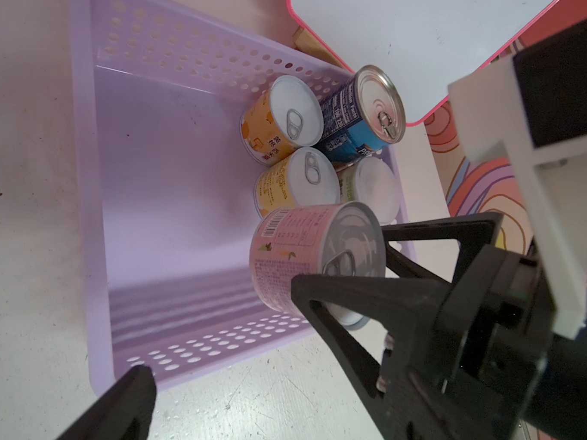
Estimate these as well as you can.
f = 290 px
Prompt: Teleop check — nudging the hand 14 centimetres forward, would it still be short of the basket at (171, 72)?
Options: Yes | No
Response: Yes

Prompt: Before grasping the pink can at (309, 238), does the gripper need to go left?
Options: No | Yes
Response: No

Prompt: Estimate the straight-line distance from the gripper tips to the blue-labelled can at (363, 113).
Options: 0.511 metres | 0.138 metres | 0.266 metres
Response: 0.266 metres

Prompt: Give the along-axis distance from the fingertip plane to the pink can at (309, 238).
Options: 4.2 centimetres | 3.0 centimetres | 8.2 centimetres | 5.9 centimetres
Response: 8.2 centimetres

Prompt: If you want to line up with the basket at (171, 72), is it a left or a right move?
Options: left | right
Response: left

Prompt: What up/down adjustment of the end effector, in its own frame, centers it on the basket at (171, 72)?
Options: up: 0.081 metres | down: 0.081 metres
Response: up: 0.081 metres

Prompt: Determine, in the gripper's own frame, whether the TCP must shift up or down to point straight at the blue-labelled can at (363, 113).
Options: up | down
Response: up

